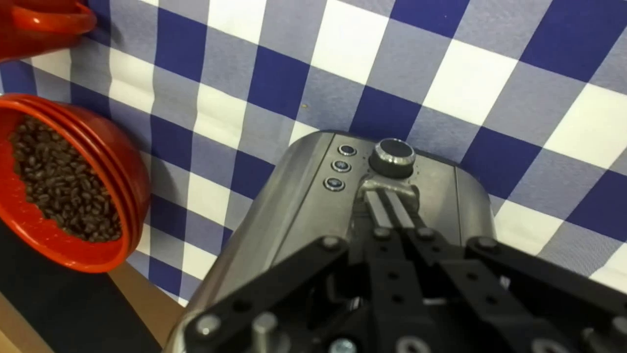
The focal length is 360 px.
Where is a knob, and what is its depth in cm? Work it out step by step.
Location: (392, 158)
Edges: (373, 150), (413, 166)
Size in the image = sqrt((413 - 373)**2 + (166 - 150)**2) = 43 px
True size ~ 2.5 cm
Depth = focal length * true size / size in the image = 360 * 2.5 / 43 = 20.9 cm
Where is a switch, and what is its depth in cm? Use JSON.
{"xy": [394, 184], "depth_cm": 19.8}
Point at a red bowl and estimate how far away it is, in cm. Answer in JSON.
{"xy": [128, 171], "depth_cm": 27.8}
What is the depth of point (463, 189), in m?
0.216
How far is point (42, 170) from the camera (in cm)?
33.1
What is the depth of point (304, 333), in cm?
10.9
